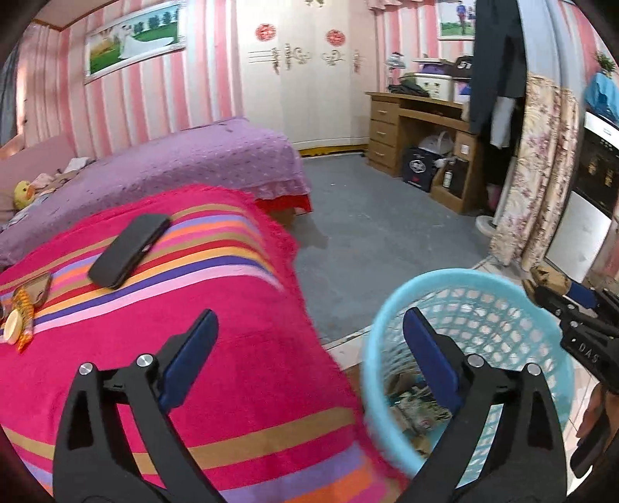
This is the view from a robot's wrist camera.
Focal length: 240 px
<question>how far pixel x=501, y=170 from pixel x=337, y=378
(1) 0.892 metres
(2) 3.188 metres
(3) 0.472 metres
(4) 1.686 metres</question>
<answer>(4)</answer>
<question>I'm trying to tell which is farther from the camera, pixel x=337, y=378 or pixel x=163, y=248.
(1) pixel x=163, y=248
(2) pixel x=337, y=378</question>
<answer>(1)</answer>
<question>distance from pixel x=208, y=418 to pixel x=339, y=279?
(1) 0.862 metres
(2) 0.510 metres
(3) 1.458 metres</question>
<answer>(1)</answer>
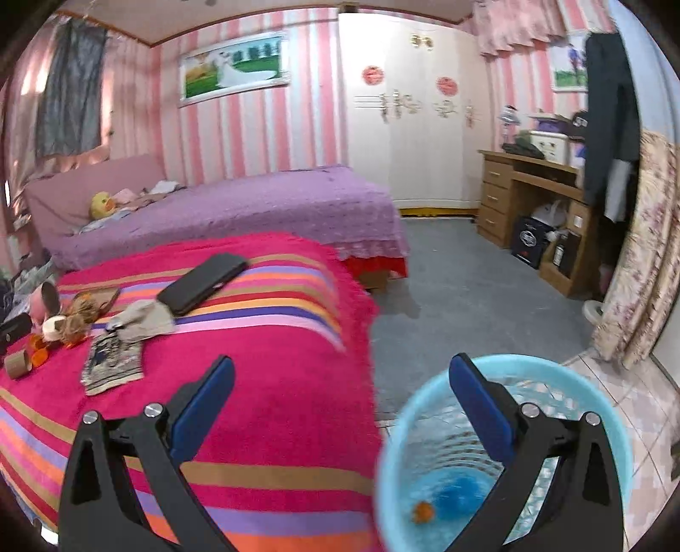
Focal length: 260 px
<question>how far pixel x=431, y=132 from pixel x=337, y=180
(1) 2.253 metres
(2) 5.603 metres
(3) 1.429 metres
(4) 3.553 metres</question>
<answer>(3)</answer>
<question>I'm trying to tell which is farther from the camera, pixel x=268, y=69 or pixel x=337, y=180.
(1) pixel x=337, y=180
(2) pixel x=268, y=69</question>
<answer>(2)</answer>
<question>distance from pixel x=354, y=373 to pixel x=268, y=69?
(1) 5.242 metres
(2) 3.132 metres
(3) 8.774 metres
(4) 1.871 metres</question>
<answer>(2)</answer>
